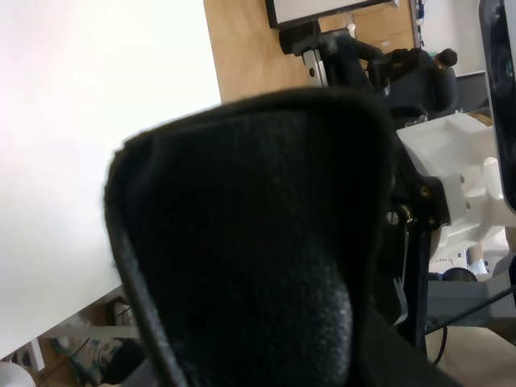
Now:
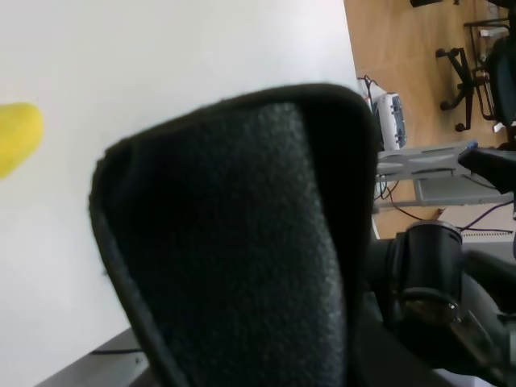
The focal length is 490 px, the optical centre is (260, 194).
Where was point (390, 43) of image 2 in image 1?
[264, 85]
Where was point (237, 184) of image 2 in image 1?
moved
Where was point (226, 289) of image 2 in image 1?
moved
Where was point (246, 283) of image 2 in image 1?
moved
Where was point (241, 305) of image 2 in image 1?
moved
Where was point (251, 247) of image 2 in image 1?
moved
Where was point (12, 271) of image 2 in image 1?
out of view
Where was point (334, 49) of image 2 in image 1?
[204, 88]
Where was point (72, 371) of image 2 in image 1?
out of view
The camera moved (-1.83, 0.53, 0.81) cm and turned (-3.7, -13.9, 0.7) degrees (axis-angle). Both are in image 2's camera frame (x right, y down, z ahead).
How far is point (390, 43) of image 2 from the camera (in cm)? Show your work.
Match in image 1: (264, 85)
Lens distortion: small
Without the rotation = (264, 85) rotated by (3.7, 13.9, -0.7) degrees = (385, 46)
Disparity in x = 385 − 390 = -5 px, too small to triangulate
Estimated depth ≈ 289.8 cm
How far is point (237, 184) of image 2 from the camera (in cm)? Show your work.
Match in image 1: it moved, so can't triangulate
Estimated depth ≈ 6.7 cm
